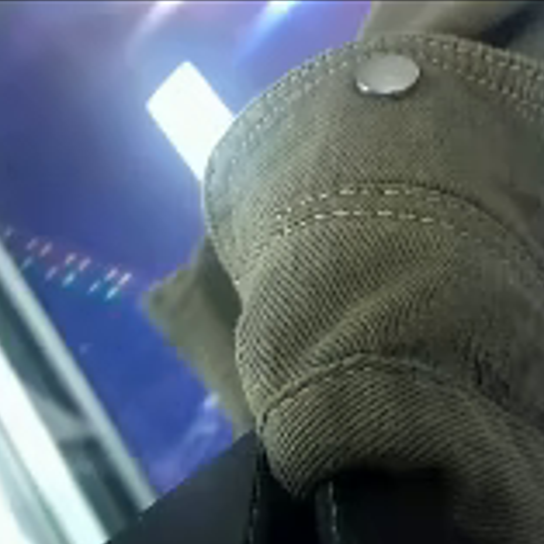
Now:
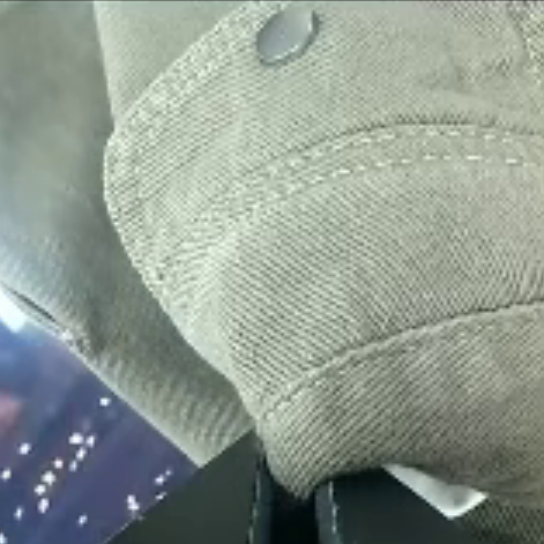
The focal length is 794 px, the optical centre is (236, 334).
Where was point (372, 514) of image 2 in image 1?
on the gripper
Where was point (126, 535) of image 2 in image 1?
on the gripper
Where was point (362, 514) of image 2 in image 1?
on the gripper
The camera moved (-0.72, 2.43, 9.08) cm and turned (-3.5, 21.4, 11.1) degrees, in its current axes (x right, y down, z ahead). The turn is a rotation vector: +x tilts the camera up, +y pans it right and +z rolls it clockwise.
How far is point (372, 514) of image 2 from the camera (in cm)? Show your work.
In image 1: it moves with the camera, so can't triangulate
Depth ~ 12.2 cm
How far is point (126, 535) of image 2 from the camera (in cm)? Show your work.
In image 1: it moves with the camera, so can't triangulate
Depth ~ 10.8 cm
